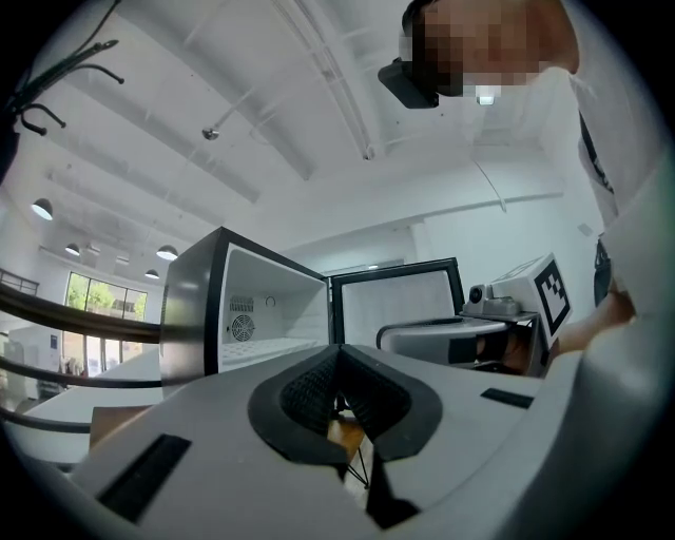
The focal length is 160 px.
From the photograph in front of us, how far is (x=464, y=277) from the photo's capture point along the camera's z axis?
1803 millimetres

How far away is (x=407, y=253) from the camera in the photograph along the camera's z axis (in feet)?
11.03

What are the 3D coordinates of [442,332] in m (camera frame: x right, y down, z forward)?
(0.085, 0.052, 0.112)

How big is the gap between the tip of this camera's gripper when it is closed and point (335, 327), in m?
0.51

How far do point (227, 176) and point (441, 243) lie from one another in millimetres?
4395

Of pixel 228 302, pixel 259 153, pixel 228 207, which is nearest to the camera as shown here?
pixel 228 302

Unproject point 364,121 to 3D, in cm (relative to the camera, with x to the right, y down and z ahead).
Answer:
(43.3, -242.6, 204.0)

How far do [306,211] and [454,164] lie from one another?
9.350ft

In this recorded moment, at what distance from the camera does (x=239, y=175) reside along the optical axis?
2922 mm

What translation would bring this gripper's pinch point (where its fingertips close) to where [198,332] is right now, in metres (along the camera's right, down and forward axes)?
(-0.249, 0.056, 0.104)

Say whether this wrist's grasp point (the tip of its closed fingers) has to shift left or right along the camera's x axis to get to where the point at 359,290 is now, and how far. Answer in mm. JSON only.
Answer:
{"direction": "right", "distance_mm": 72}

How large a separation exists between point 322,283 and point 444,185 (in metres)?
2.63

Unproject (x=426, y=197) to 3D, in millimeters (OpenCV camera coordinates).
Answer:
(1363, -1109, 2150)

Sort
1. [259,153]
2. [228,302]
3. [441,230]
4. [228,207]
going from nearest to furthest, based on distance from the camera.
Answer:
1. [228,302]
2. [441,230]
3. [259,153]
4. [228,207]

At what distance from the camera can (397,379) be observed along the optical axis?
0.07 meters

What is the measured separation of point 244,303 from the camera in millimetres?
530

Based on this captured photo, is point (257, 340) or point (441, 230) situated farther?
point (441, 230)

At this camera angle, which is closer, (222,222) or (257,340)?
(257,340)

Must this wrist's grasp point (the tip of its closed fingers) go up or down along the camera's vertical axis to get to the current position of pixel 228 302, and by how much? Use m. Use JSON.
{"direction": "down", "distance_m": 0.057}

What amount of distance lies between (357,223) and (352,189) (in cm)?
73.7

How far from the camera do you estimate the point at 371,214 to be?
2490 mm

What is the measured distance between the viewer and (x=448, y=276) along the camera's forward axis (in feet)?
1.59

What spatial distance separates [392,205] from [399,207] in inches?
4.42

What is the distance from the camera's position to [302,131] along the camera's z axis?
221.8 centimetres

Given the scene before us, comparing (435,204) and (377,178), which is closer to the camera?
(435,204)

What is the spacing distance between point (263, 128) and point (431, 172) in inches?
113.62

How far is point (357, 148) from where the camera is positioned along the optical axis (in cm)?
242.5
